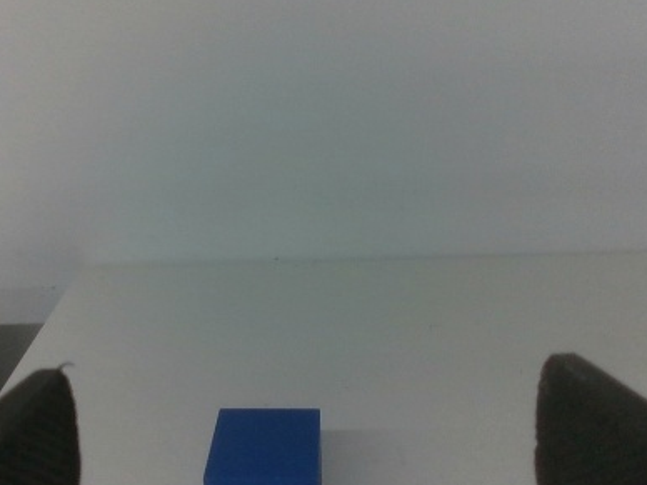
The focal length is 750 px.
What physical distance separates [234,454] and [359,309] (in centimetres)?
24.1

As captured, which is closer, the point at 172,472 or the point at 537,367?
the point at 172,472

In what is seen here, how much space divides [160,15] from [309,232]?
0.215 m

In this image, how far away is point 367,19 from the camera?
22.86 inches

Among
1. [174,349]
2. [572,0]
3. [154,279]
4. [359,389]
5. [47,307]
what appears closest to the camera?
[359,389]

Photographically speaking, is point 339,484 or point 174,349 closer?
point 339,484

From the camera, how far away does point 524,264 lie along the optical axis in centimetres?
63.9

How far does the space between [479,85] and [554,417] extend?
52.0 cm

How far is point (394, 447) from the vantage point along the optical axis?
430 mm

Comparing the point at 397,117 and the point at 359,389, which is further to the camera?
the point at 397,117

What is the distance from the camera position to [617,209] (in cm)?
64.3

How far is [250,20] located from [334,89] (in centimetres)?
8.4

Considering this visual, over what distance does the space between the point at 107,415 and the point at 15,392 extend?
0.378 meters

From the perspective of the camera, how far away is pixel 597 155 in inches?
24.64

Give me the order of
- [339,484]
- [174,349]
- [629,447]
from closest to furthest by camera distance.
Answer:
[629,447] < [339,484] < [174,349]

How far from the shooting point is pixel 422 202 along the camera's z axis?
64.0 cm

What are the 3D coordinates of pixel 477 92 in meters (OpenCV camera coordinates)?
(0.122, -0.119, 0.604)

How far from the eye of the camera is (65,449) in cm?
11.1

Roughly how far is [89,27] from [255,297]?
24.9cm

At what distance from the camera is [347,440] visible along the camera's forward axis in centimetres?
43.7

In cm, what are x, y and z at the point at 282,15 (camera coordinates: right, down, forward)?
(-3.2, -17.5, 57.9)

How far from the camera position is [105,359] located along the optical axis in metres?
0.521

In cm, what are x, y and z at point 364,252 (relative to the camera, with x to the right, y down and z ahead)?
(3.6, 0.9, 65.9)
